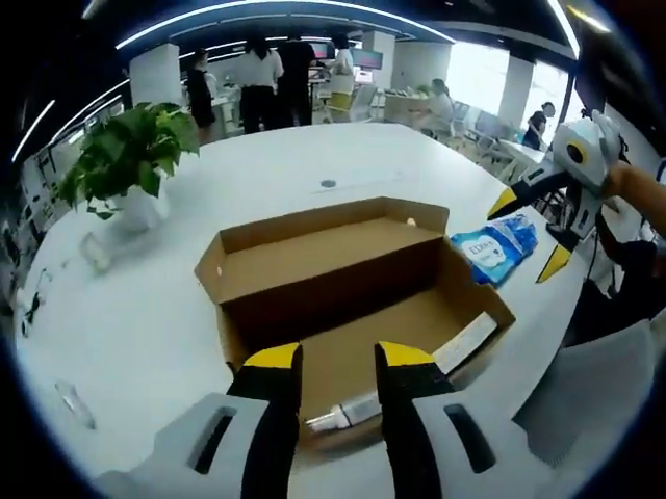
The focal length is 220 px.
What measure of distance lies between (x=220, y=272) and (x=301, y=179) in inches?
14.27

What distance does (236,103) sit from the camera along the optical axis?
2209mm

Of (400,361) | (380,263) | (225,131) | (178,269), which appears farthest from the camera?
(225,131)

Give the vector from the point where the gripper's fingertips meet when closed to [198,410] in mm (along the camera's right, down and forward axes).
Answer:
(-43, 2, -80)

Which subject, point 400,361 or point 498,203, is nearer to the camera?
point 400,361

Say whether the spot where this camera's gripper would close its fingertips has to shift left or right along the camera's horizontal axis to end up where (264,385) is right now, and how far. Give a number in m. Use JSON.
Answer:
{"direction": "left", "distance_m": 0.026}

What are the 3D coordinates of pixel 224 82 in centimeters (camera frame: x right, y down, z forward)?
(-284.2, -403.2, 366.3)

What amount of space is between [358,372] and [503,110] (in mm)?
5297

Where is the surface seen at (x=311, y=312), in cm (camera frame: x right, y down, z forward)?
(-3.5, 7.9, 25.6)

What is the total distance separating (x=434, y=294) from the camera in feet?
1.02

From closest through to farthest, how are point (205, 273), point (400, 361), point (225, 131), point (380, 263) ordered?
point (400, 361) < point (205, 273) < point (380, 263) < point (225, 131)

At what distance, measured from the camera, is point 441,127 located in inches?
100.16

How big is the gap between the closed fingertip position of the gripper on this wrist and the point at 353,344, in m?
0.15

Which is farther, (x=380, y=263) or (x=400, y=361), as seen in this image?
(x=380, y=263)

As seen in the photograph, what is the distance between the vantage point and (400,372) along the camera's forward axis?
0.08 m

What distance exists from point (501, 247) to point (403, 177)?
33.8 centimetres

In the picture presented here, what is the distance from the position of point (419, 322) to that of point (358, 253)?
134mm

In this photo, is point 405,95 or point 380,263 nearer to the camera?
point 380,263

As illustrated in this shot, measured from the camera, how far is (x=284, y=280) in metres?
0.22

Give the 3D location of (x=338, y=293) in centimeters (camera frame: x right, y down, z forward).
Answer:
(-0.2, 5.5, 25.5)

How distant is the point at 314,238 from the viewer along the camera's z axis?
1.116 feet

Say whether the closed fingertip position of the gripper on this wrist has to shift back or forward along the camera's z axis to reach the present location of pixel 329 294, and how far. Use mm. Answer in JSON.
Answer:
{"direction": "forward", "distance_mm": 124}

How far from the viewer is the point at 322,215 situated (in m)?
0.37

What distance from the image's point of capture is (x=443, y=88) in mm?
2203

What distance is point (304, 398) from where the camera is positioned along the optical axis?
0.20m

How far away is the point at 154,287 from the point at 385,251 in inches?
15.29

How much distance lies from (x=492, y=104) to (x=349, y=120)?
3.65 m
